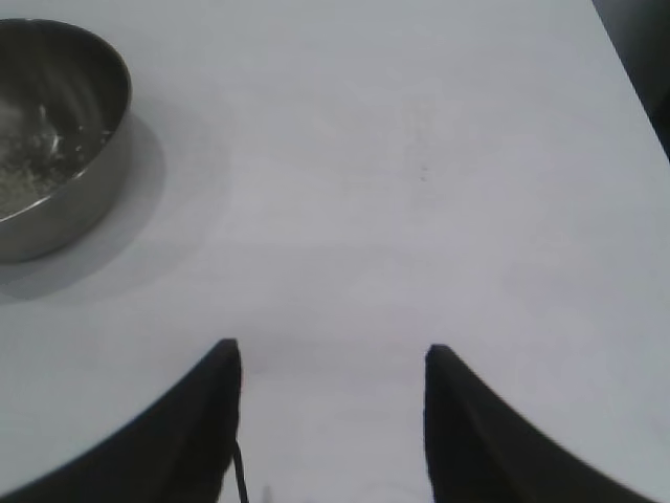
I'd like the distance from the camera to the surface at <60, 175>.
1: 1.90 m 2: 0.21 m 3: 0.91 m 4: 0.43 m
4
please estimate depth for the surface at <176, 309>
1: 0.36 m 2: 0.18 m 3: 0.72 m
1
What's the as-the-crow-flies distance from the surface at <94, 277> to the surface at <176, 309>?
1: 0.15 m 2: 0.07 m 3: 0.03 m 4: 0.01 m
2
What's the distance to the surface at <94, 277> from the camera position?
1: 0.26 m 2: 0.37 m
2
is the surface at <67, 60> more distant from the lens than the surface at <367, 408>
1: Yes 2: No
1
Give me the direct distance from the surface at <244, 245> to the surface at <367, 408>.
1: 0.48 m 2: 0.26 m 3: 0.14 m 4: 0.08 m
3
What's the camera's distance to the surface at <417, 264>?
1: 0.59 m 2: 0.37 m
2
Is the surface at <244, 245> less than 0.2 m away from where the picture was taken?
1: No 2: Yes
1
